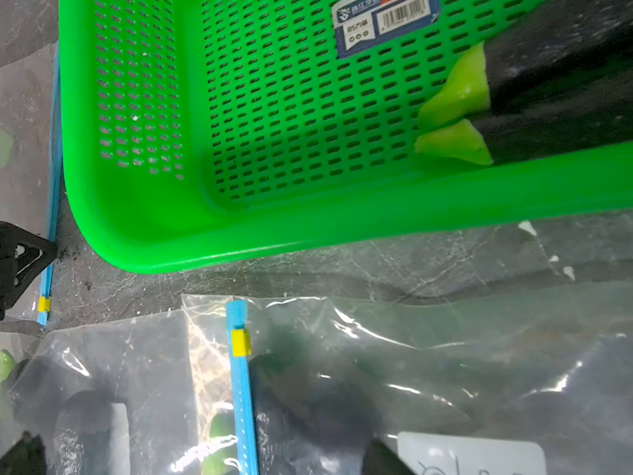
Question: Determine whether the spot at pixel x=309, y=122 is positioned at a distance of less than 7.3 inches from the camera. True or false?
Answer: False.

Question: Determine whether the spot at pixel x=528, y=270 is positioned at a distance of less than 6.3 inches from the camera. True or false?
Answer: False.

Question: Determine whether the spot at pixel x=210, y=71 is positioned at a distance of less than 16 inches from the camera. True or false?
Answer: True.

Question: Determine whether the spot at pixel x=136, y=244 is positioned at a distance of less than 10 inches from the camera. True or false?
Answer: True.

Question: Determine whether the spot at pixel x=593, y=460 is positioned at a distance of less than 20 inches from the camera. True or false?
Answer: True.

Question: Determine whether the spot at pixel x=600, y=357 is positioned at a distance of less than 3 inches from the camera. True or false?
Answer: False.

